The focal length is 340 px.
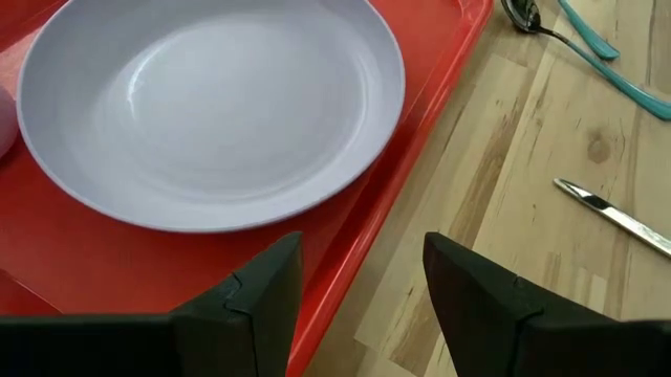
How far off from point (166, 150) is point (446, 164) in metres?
0.200

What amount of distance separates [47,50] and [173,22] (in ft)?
0.304

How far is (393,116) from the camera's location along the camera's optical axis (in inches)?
8.77

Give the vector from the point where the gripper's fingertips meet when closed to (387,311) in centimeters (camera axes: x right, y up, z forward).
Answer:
(1.9, -5.2, 9.2)

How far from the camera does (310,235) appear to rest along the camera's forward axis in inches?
8.53

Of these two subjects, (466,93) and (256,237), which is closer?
(256,237)

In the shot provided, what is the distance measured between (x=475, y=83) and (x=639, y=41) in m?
0.197

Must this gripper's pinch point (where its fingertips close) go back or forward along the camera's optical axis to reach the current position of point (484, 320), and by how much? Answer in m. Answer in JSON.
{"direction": "back", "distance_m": 0.039}

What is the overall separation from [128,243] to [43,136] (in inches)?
3.10

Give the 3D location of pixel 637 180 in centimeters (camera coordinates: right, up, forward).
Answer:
(23.2, 0.9, 25.9)

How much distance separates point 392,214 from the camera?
230 mm

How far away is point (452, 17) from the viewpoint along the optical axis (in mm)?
327

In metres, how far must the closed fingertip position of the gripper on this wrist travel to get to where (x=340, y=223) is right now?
0.112

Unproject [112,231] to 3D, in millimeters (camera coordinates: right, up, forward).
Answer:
(-139, -25, 209)

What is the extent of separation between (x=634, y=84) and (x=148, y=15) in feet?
1.413

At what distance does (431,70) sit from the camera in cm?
29.3

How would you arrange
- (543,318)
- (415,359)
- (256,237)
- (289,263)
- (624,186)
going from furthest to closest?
(624,186) > (256,237) > (415,359) > (289,263) > (543,318)

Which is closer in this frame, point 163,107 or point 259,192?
point 259,192

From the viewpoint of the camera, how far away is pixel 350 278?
7.49 inches

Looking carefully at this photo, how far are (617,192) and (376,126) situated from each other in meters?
0.190

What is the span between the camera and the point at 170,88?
0.259 metres

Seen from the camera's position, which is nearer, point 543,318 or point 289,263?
point 543,318

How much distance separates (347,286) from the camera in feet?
0.620

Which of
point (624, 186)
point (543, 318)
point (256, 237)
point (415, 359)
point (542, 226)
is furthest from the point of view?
point (624, 186)

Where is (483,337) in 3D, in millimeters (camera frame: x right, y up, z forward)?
(31, -31, 72)

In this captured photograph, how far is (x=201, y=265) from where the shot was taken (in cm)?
20.3

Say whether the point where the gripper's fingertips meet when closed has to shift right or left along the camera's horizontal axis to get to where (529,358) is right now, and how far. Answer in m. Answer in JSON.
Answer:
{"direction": "right", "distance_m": 0.023}
